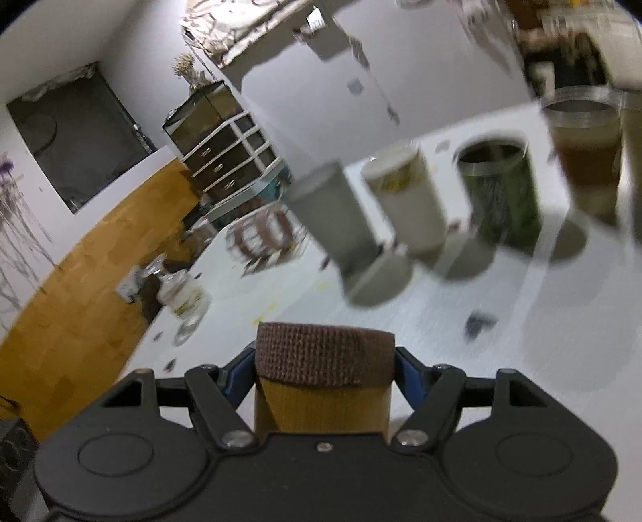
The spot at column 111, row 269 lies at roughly 102 cm from the camera.
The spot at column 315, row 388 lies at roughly 10 cm from the camera.
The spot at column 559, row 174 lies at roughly 26 cm from the camera.
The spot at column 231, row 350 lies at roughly 36 cm from the camera.
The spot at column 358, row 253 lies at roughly 33 cm from the camera.
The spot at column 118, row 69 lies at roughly 103 cm from the camera.
